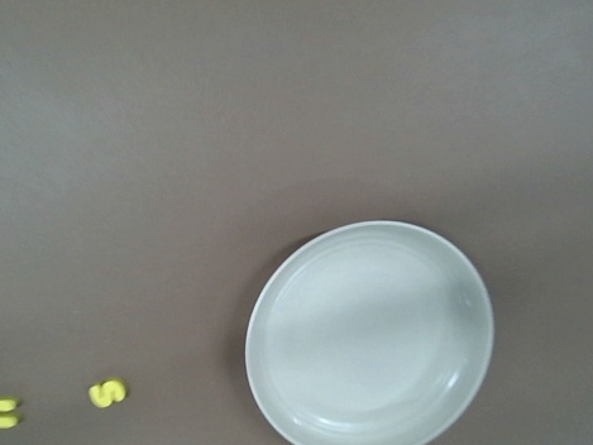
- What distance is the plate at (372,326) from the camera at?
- Roughly 39.8 cm from the viewpoint.
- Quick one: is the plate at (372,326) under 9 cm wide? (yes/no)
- No.
